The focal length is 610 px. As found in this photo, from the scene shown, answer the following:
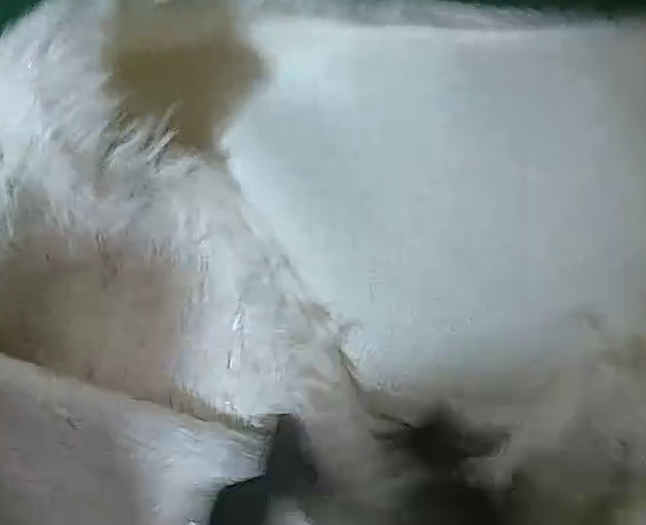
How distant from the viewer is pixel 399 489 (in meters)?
0.10

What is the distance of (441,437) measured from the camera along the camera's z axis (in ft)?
0.31

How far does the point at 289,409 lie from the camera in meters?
0.10

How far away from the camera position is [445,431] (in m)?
0.09

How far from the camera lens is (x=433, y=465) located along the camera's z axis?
0.09 meters

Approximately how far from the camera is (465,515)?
87mm

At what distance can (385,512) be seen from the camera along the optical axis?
0.318 feet

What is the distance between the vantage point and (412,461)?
0.10 meters

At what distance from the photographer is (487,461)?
3.52 inches
